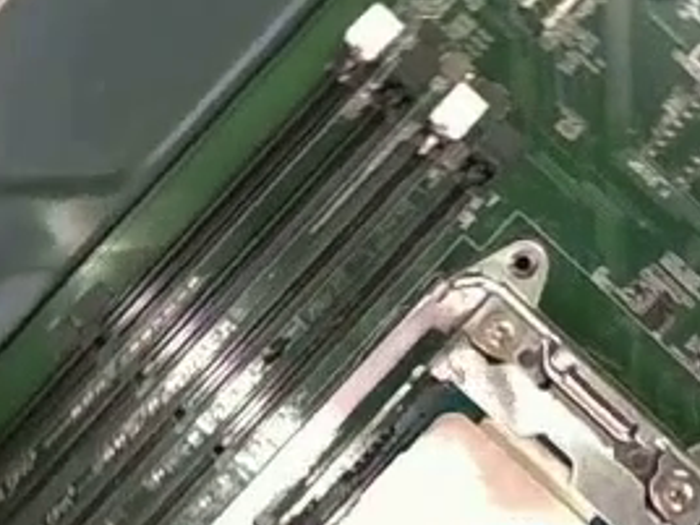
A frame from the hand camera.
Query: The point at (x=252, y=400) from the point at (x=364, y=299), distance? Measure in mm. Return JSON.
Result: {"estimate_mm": 30}
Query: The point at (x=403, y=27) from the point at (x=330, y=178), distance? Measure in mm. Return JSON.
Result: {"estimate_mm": 34}
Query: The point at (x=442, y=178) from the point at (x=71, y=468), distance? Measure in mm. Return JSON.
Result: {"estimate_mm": 93}
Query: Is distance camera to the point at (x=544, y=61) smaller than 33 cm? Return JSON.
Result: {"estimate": true}
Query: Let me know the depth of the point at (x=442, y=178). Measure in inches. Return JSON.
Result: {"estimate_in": 7.8}
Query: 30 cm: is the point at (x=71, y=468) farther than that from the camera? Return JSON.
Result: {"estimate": false}
